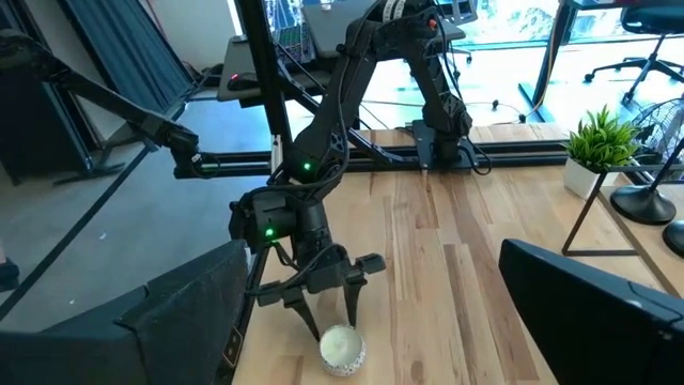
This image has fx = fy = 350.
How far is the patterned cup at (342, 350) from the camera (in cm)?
47.2
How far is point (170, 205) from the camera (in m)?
2.11
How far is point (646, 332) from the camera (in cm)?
6.1
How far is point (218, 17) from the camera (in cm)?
331.8
